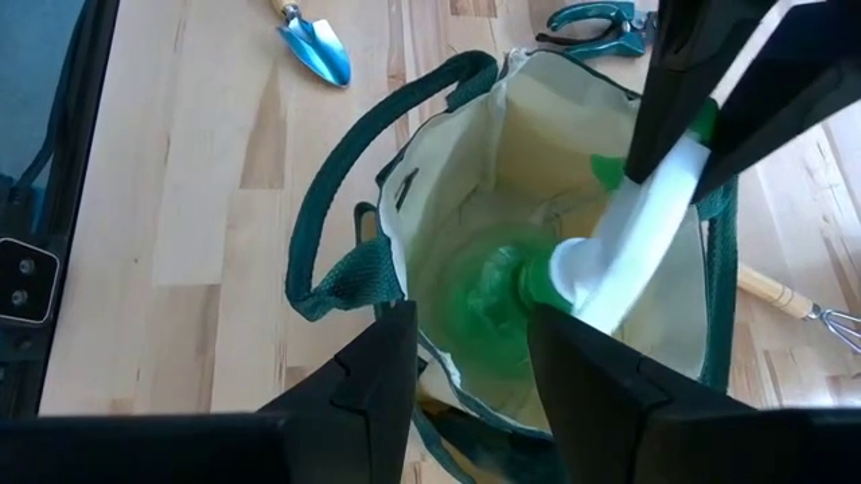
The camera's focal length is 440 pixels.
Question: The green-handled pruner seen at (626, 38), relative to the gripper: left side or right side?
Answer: Right.

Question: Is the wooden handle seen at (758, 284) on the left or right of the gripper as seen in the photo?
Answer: Right.

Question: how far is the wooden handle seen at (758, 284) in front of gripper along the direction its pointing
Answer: About 20.9cm.

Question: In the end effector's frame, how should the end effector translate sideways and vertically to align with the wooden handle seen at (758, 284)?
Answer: 24.0cm right, 9.3cm down.

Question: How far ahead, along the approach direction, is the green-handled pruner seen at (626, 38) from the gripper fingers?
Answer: About 34.8cm.

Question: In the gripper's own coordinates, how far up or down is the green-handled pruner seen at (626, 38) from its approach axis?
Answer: 9.3cm up.

